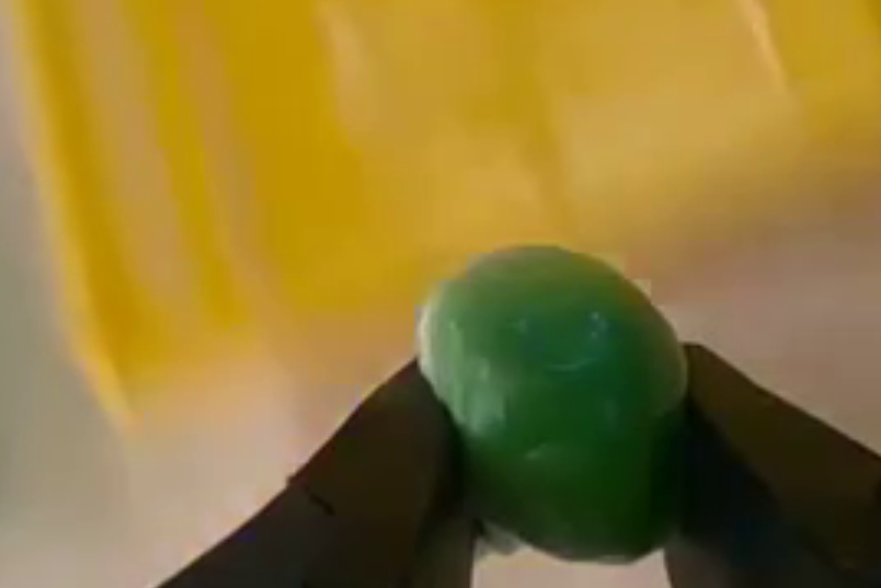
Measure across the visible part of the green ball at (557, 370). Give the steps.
Physical size ≈ 2.8 cm
Opposite edges: (510, 251), (632, 560)
Size in the image = √((632 - 510)² + (560 - 251)²) = 332 px
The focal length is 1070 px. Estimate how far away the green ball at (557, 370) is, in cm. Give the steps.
Distance from the camera = focal length × physical size / size in the image = 1070 × 2.8 / 332 = 9.0 cm
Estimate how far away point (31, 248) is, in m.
0.278
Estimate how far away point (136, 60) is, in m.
0.222
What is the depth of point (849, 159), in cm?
19.3
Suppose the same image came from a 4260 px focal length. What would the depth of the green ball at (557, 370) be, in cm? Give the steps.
Distance from the camera = focal length × physical size / size in the image = 4260 × 2.8 / 332 = 35.9 cm
